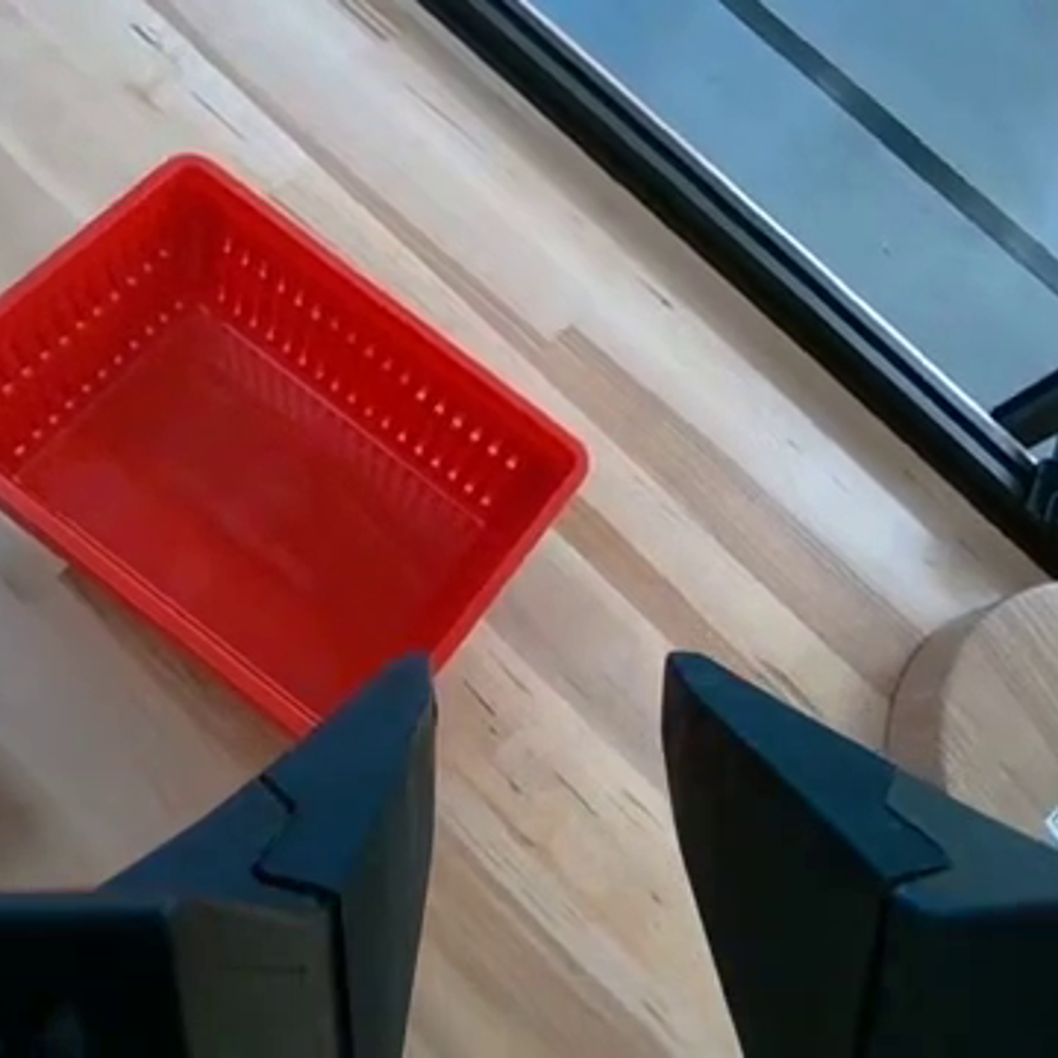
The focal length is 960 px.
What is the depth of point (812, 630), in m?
0.354
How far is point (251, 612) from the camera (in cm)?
31.0
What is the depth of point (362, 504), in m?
0.329
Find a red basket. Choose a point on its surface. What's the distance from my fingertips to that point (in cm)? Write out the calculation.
Where the fingertips would meet: at (557, 694), depth: about 10.9 cm
Red basket: at (233, 442), depth: about 32.6 cm
Ahead = object depth - fingertip depth = 32.6 - 10.9 = 21.7 cm
Right of the fingertips: about -9.0 cm
Down from the fingertips: about -4.9 cm
Straight-line distance = sqrt(ahead^2 + right^2 + down^2) = sqrt(21.7^2 + (-9.0)^2 + (-4.9)^2) = 24.0 cm
